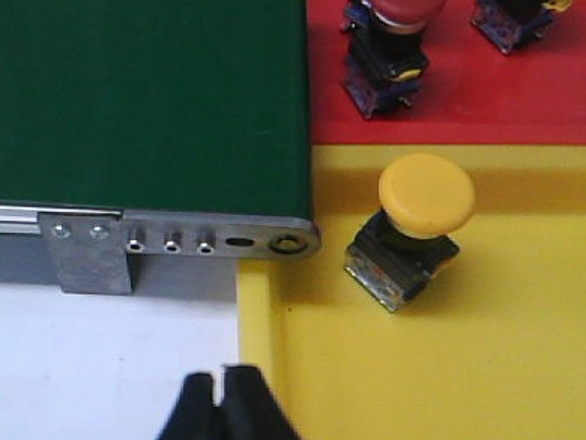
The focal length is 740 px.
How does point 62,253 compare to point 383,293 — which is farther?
point 383,293

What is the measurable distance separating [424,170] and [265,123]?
69 mm

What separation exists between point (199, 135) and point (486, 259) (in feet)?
0.521

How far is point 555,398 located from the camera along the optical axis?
1.125 ft

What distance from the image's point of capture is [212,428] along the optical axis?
92mm

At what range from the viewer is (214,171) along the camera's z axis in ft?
0.996

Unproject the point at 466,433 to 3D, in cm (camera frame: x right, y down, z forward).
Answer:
(7.4, 9.2, 33.0)

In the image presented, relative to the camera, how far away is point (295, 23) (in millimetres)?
354

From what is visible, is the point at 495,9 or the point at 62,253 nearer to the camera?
the point at 62,253

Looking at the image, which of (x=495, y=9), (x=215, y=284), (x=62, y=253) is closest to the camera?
(x=62, y=253)

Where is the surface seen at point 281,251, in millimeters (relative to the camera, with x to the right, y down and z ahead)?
(-5, 13, 308)

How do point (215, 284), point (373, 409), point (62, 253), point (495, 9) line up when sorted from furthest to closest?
point (495, 9) → point (215, 284) → point (373, 409) → point (62, 253)

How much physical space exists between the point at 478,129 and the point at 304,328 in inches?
5.28

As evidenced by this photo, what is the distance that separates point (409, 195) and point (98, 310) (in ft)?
0.501

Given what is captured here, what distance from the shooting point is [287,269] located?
362mm

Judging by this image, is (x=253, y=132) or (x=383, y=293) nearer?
(x=253, y=132)

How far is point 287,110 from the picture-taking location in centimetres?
32.5

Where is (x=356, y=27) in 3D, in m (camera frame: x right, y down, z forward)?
(0.037, -0.112, 0.441)

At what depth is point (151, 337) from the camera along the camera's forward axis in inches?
13.33

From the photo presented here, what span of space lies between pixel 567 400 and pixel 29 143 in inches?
10.20

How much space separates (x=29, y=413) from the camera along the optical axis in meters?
0.313

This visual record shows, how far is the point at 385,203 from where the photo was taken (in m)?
0.301

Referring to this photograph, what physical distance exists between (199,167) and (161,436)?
220 mm
